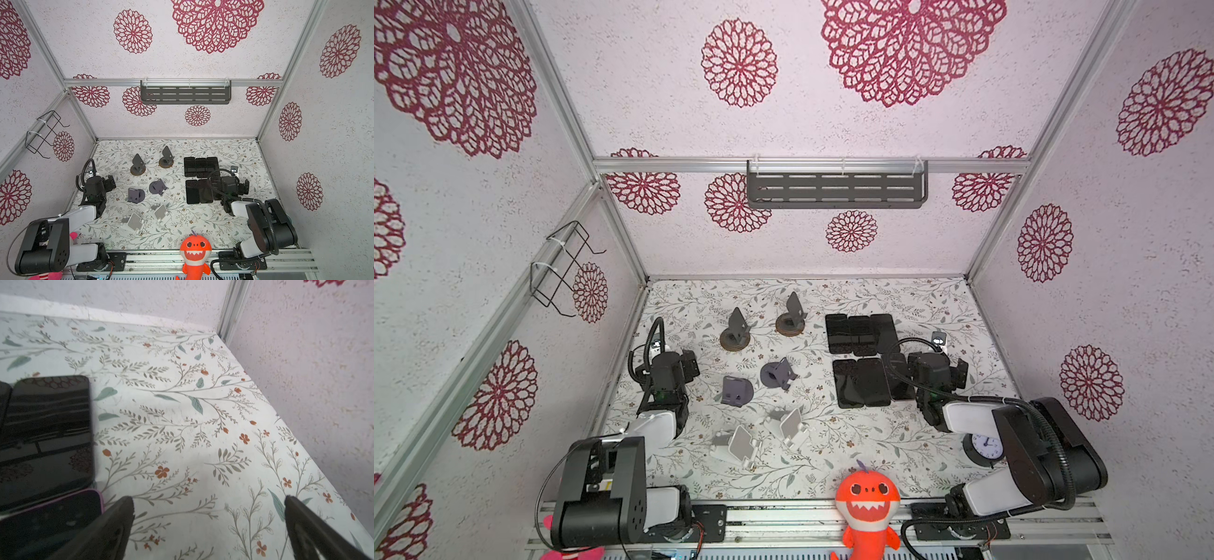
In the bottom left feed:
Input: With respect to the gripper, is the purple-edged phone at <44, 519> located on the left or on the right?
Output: left
